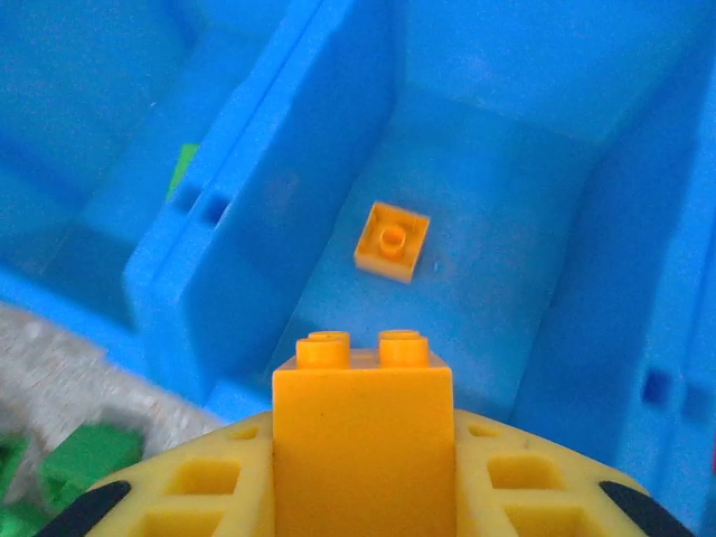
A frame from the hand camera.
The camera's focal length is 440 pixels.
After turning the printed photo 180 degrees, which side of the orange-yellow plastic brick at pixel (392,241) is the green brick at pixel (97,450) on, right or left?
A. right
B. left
A
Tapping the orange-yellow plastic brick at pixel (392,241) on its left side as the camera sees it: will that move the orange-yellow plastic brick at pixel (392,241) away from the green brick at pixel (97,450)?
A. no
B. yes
B
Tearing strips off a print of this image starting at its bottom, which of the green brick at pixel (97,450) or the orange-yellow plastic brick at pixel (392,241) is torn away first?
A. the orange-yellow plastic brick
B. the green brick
B
